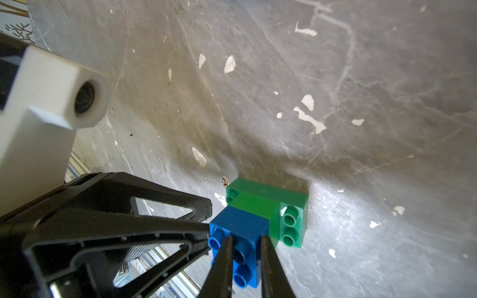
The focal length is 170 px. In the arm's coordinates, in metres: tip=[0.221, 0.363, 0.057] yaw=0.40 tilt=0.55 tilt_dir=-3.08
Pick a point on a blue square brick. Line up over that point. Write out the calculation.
Blue square brick: at (240, 224)
Going straight down, the gripper lands at: (244, 245)
Offset right in the image ≈ -0.005 m
Offset up in the image ≈ 0.008 m
Image right, in the arm's axes = (cos(yaw), sin(yaw)) = (cos(0.40), sin(0.40)) = (0.921, 0.389)
Image up, in the arm's axes = (-sin(yaw), cos(yaw)) = (-0.389, 0.921)
Move = offset right × image right + offset up × image up = -0.005 × (0.921, 0.389) + 0.008 × (-0.389, 0.921) = (-0.008, 0.005) m
New position = tip + move = (0.221, 0.363) + (-0.008, 0.005) = (0.213, 0.368) m
Length of the move = √((-0.008)² + 0.005²) = 0.009 m
Lined up already (within 0.02 m)? 0.009 < 0.02, so yes
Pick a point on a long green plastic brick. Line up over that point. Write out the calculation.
Long green plastic brick: at (291, 204)
Going straight down, the gripper lands at: (244, 245)
Offset right in the image ≈ 0.016 m
Offset up in the image ≈ 0.010 m
Image right, in the arm's axes = (cos(yaw), sin(yaw)) = (cos(0.40), sin(0.40)) = (0.921, 0.389)
Image up, in the arm's axes = (-sin(yaw), cos(yaw)) = (-0.389, 0.921)
Move = offset right × image right + offset up × image up = 0.016 × (0.921, 0.389) + 0.010 × (-0.389, 0.921) = (0.011, 0.015) m
New position = tip + move = (0.221, 0.363) + (0.011, 0.015) = (0.232, 0.378) m
Length of the move = √(0.011² + 0.015²) = 0.019 m
Lined up already (within 0.02 m)? 0.019 < 0.02, so yes
